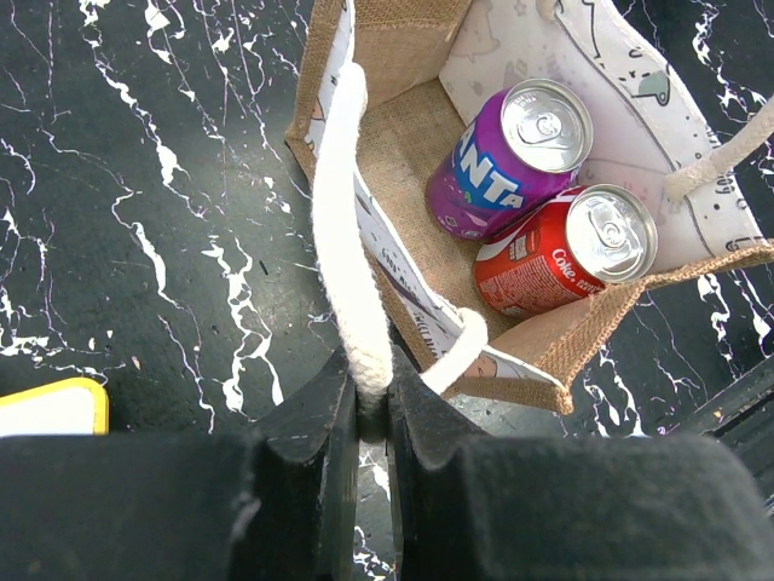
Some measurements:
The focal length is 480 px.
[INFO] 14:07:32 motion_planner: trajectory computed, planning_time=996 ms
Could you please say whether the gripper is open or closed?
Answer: Closed on a rope handle
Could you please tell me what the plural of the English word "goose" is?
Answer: Geese
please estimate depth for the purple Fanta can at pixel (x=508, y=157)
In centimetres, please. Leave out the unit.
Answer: 24.4
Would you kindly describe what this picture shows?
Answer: A dark gripper holds the white rope handle of an open woven bag with a purple can and a red can inside, above a black surface with white marble-like veins.
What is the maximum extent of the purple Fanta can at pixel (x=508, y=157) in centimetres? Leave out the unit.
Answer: 11.8
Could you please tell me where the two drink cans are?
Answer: The two drink cans are next to each other inside the open bag.
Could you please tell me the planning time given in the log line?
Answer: 996 ms
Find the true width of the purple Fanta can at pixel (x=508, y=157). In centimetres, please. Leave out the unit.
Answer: 6.1
